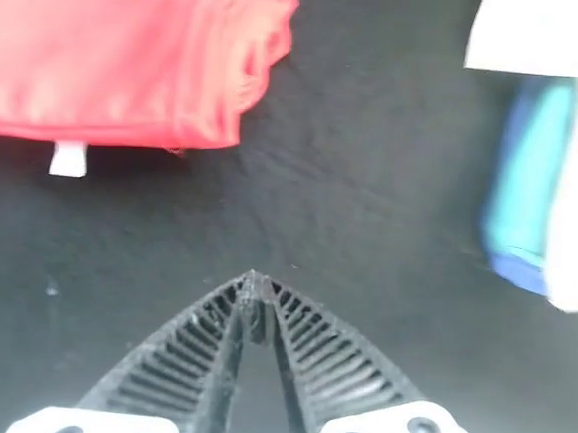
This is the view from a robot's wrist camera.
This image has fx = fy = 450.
* **distance camera to point (324, 390):** 9 cm
* **distance camera to point (91, 128):** 18 cm
* **distance camera to point (275, 295):** 12 cm
* **distance camera to point (528, 128):** 23 cm
* **distance camera to point (556, 409):** 23 cm
* **distance camera to point (38, 341):** 21 cm
